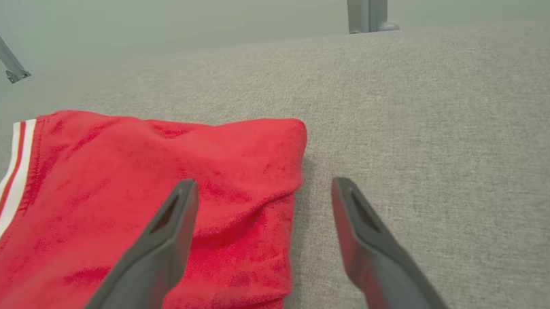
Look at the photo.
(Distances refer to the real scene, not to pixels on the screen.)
Point (464, 66) lies at a distance from point (238, 18) of about 52.6 cm.
Measured from the camera, the garment located at (98, 212) is 18.2 cm away.
Along the camera's viewing axis, point (408, 108) is 23.7 cm out.
Comparing how far point (238, 18) and point (535, 47) are from the camera, the farther is point (238, 18).
